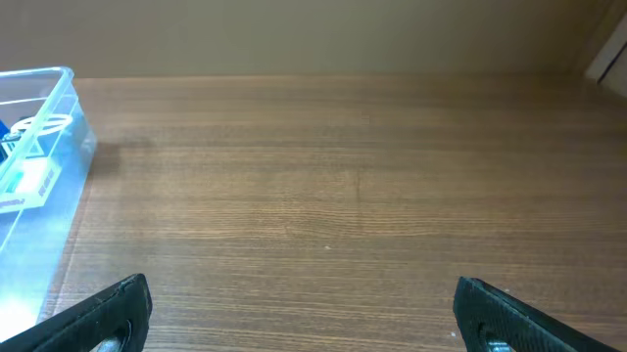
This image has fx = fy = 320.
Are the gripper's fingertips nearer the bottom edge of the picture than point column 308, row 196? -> Yes.
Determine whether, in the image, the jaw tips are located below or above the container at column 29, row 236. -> In the image, the jaw tips are below the container at column 29, row 236.
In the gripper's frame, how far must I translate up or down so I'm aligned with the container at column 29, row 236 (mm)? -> Go 96 mm down.
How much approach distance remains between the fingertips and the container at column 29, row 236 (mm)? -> Approx. 160 mm.
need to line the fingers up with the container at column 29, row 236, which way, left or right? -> Should be left.
